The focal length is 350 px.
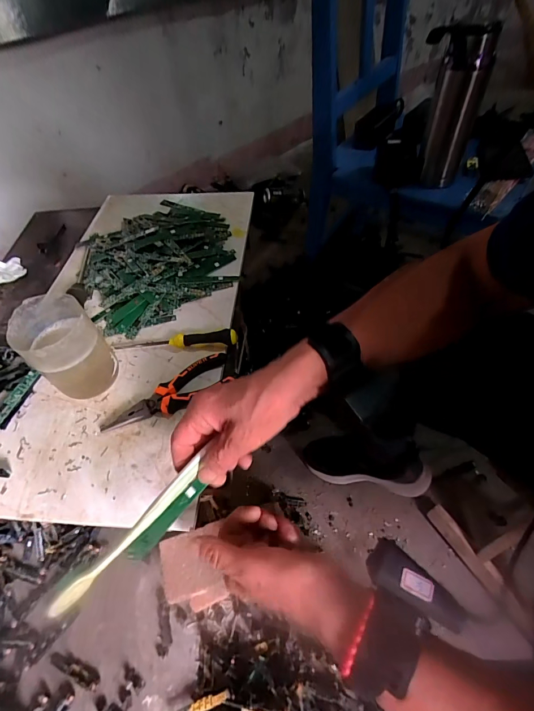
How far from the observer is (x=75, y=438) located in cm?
39.0

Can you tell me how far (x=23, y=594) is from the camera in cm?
65.5

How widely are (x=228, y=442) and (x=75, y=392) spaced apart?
22.9 centimetres

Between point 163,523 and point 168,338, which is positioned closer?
point 163,523

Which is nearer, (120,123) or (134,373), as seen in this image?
(134,373)

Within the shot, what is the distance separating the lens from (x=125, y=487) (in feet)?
1.16

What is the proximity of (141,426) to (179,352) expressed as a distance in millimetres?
106

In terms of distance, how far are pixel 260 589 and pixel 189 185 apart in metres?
1.22

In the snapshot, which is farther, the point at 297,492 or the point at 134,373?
the point at 297,492

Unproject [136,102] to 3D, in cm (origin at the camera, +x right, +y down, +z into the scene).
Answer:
(-41.3, -79.9, 110.1)

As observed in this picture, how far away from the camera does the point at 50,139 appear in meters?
1.01

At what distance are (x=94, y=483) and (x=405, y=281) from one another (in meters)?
0.36

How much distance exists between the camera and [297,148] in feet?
3.93

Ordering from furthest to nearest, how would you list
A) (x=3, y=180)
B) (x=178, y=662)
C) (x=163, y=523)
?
(x=3, y=180), (x=178, y=662), (x=163, y=523)

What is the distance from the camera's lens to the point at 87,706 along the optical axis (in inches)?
22.57

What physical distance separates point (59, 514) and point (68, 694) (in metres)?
0.50

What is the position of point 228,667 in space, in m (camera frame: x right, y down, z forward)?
(-0.065, 0.522, 0.584)

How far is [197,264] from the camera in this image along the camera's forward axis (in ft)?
1.75

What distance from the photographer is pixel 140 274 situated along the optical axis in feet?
1.68

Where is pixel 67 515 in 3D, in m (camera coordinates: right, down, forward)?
(-0.193, 0.155, 0.337)

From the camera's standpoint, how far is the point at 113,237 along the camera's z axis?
22.50 inches

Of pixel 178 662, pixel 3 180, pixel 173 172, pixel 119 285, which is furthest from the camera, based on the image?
pixel 173 172

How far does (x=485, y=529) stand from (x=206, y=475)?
2.063 feet
